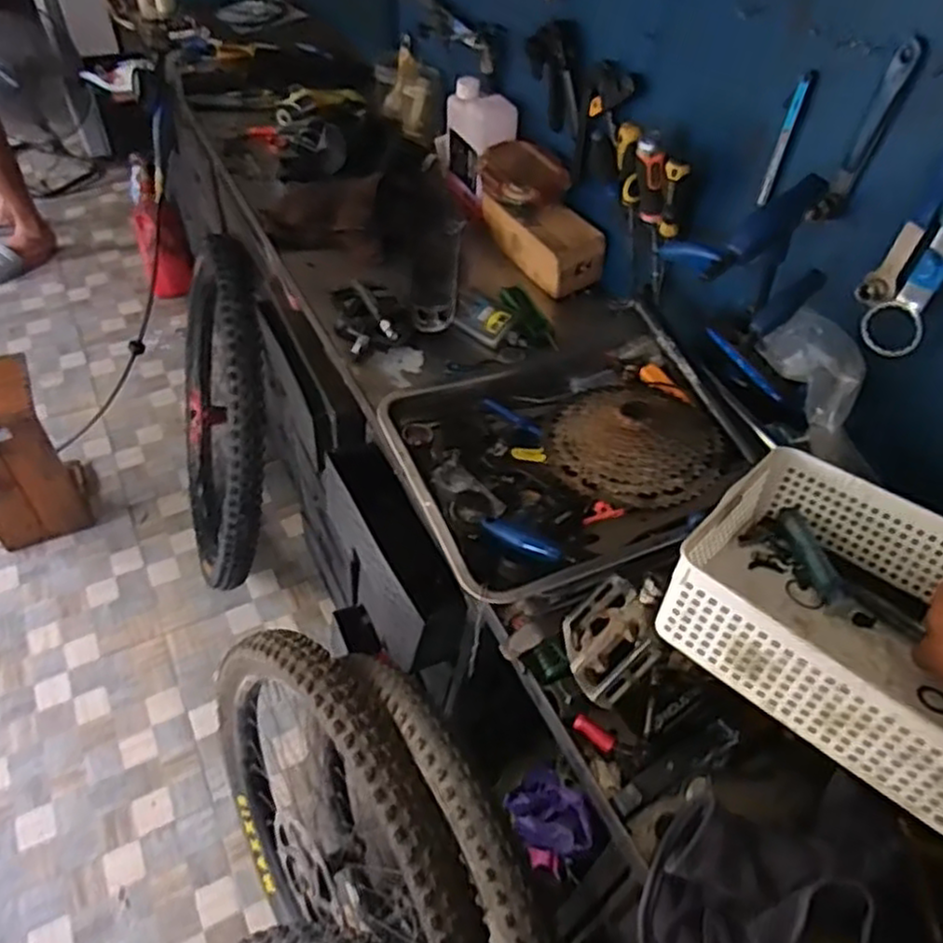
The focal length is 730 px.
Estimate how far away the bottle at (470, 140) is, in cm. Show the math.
Edge pixels: (475, 77), (475, 206)
True size: about 21.0 cm
Apparent size = 206 - 77 = 129 px
Depth = focal length * true size / apparent size = 730 * 21.0 / 129 = 118.8 cm
